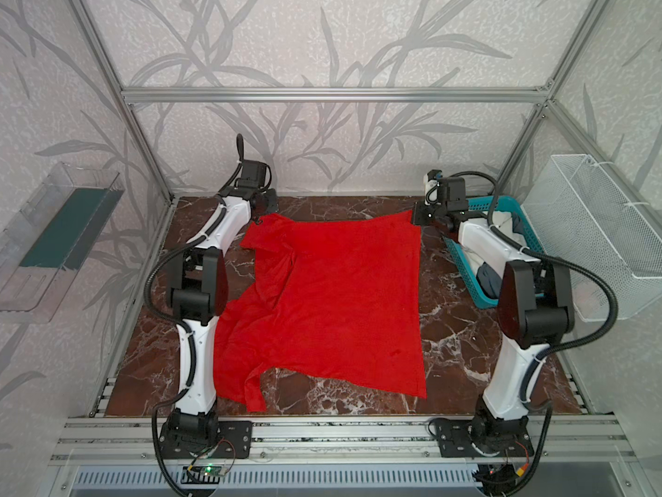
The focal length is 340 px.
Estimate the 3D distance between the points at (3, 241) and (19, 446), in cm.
39.7
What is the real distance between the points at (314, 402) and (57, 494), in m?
0.546
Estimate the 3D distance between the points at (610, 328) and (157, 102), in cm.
114.5
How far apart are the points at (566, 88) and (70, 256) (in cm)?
124.5
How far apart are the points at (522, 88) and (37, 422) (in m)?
1.416
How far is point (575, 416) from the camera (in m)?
0.785
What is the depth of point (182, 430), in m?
0.652
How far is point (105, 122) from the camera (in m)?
0.932
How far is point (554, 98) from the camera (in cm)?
96.5
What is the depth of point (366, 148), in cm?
114.8
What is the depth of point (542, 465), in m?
0.716
